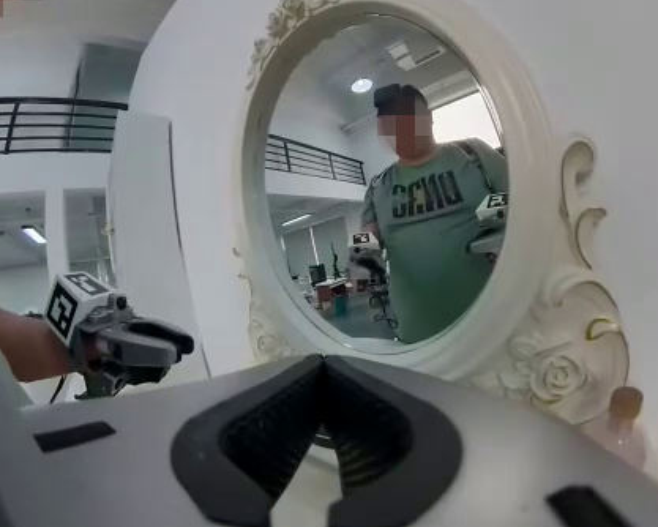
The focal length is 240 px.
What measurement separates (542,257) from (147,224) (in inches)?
46.08

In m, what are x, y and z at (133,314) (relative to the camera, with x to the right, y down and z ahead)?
(-0.274, 0.078, 0.277)

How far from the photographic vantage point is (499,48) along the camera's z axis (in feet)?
0.531

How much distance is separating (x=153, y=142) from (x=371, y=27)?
1061 millimetres

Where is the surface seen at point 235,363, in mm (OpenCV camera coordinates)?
(-295, 326, 712)

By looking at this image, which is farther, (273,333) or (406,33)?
(273,333)

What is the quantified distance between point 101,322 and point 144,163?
0.955m

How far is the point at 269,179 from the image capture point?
0.499 metres

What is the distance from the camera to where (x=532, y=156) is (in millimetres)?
176

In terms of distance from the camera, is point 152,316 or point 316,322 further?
point 152,316

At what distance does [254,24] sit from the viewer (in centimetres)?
40.0

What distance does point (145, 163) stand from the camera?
830 millimetres

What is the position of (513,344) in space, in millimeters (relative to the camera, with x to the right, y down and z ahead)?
(204, 93, 225)

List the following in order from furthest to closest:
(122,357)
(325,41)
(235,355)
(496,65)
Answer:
(235,355) > (325,41) > (122,357) > (496,65)

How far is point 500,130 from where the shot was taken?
0.192 metres

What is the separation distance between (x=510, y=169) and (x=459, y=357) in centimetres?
21.1

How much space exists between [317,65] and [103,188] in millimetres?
3558

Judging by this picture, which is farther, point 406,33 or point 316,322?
point 316,322

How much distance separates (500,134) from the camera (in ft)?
0.646

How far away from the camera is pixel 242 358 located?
662mm

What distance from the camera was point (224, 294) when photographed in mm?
684

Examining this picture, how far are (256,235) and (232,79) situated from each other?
0.428m

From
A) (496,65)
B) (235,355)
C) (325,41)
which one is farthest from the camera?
(235,355)
